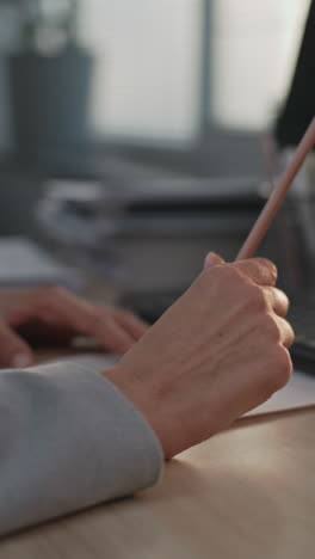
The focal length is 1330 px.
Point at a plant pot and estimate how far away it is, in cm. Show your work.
Position in the image: (49, 100)
Opposite edges: (39, 159), (59, 53)
Size in the image = √((59 − 39)² + (159 − 53)²) = 108 px
Physical size ≈ 18.0 cm
Depth = focal length × physical size ÷ size in the image = 1330 × 18.0 ÷ 108 = 221.7 cm
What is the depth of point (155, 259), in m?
1.061
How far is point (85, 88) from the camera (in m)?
2.203
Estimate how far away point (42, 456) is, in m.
0.536
